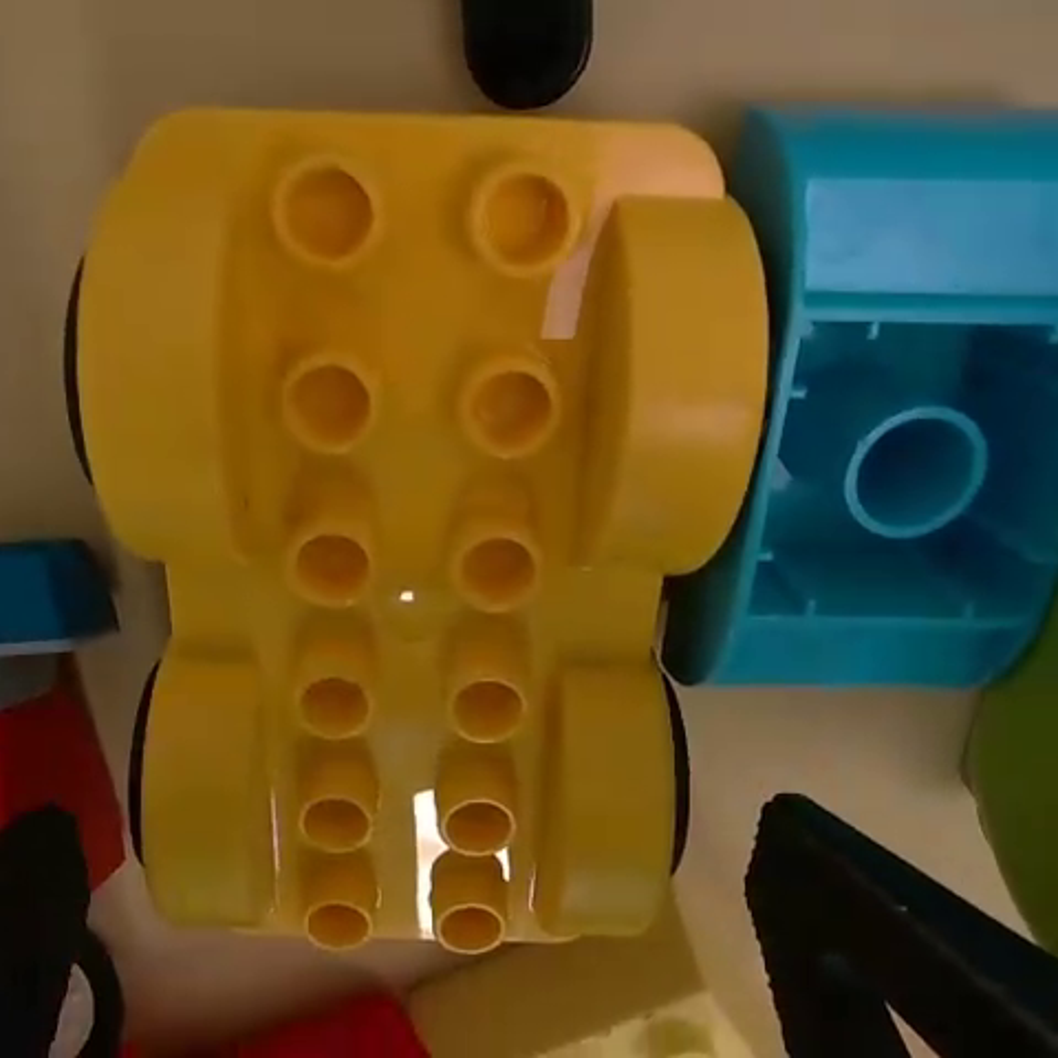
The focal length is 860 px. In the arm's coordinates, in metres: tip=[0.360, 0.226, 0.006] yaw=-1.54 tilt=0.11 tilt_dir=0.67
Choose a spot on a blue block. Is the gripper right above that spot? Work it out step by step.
Blue block: at (895, 642)
Going straight down, the gripper lands at: (422, 823)
Gap right in the picture ≈ 0.051 m
Gap up in the picture ≈ 0.022 m
Picture right, in the arm's axes = (cos(yaw), sin(yaw)) = (cos(-1.54), sin(-1.54)) = (0.031, -1.000)
Picture up, in the arm's axes = (-sin(yaw), cos(yaw)) = (1.000, 0.031)
Move = gap right × picture right + gap up × picture up = 0.051 × (0.031, -1.000) + 0.022 × (1.000, 0.031) = (0.024, -0.050) m
New position = tip + move = (0.360, 0.226) + (0.024, -0.050) = (0.384, 0.176) m
Distance to move = √(0.024² + (-0.050)²) = 0.055 m
Lined up (within 0.02 m)? 0.055 ≥ 0.02, so no
